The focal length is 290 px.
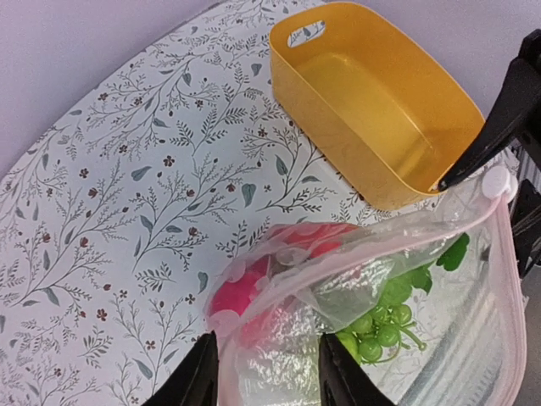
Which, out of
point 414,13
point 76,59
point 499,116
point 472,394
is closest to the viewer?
point 499,116

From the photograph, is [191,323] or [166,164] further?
[166,164]

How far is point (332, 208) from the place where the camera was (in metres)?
0.391

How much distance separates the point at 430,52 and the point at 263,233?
521mm

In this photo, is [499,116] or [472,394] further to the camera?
[472,394]

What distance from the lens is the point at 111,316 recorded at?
1.063ft

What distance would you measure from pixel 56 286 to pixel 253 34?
1.785ft

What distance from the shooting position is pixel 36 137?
0.397m

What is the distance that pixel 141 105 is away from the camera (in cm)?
42.1

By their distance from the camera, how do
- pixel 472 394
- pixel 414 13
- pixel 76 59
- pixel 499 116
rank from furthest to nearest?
pixel 414 13 → pixel 76 59 → pixel 472 394 → pixel 499 116

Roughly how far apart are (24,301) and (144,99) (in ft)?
1.246

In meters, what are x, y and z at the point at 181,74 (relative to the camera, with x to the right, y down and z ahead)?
(-0.152, -0.220, 0.444)

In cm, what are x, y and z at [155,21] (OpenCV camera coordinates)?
(-21.8, -34.5, 44.6)

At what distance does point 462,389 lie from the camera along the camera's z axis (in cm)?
31.7

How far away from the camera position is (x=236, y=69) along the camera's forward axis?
1.486ft

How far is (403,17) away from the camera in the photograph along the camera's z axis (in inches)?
18.95

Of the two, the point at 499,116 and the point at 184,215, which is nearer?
the point at 499,116

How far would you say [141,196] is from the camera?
377 millimetres

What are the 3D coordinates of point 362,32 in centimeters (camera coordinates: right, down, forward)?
(15.4, -28.4, 40.9)

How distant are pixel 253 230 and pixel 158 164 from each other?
0.166 meters

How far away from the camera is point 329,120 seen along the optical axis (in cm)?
32.4

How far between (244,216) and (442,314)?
0.324 m

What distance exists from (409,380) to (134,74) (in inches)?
25.97
